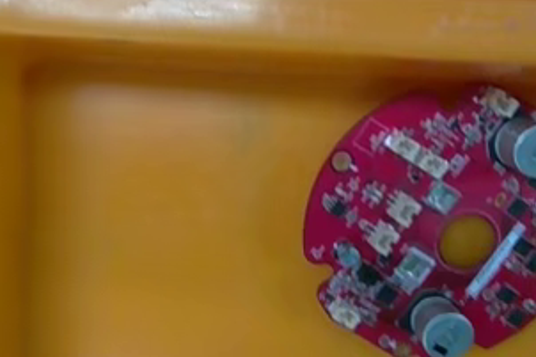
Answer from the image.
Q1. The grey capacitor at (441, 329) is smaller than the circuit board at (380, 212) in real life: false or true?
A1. true

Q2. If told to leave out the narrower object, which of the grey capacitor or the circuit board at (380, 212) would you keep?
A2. the circuit board

